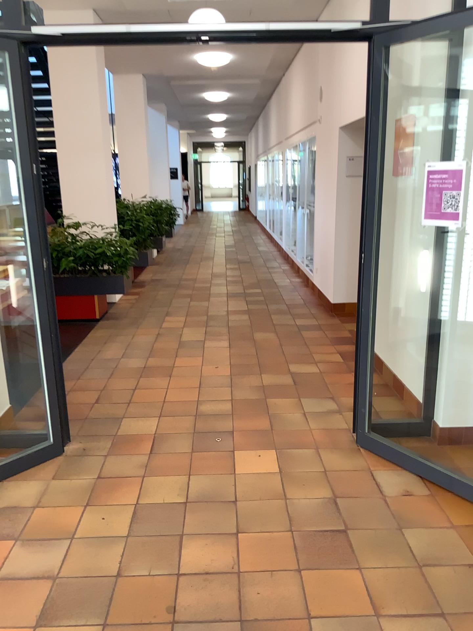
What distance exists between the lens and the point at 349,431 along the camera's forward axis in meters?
3.31

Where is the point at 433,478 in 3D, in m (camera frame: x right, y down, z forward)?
(1.03, 0.88, 2.73)

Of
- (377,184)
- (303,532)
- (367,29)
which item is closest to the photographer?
(303,532)

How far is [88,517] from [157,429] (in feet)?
3.03

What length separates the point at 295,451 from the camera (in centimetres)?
311

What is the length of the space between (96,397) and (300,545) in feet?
6.87

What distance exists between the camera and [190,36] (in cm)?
273

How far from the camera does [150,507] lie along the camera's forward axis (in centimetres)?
260

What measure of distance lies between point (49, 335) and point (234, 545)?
1.62 metres

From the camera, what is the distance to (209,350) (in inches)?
191

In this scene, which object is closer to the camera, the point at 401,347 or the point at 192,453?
the point at 192,453

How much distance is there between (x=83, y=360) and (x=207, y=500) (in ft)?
7.83

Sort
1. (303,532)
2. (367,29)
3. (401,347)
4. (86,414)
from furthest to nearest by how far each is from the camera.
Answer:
1. (401,347)
2. (86,414)
3. (367,29)
4. (303,532)

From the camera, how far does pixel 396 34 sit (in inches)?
103

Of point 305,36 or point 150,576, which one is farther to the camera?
point 305,36

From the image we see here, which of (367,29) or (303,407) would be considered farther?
(303,407)

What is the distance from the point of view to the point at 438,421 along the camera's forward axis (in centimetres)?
324

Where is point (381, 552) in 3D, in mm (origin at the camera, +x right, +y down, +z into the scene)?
(634, 1054, 2271)

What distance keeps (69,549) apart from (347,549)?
1223 millimetres

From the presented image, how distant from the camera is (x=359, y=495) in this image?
267cm

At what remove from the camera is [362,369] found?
3.16 metres

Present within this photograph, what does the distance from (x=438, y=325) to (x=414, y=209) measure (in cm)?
110

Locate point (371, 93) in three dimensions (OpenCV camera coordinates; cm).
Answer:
(73, -115, 281)
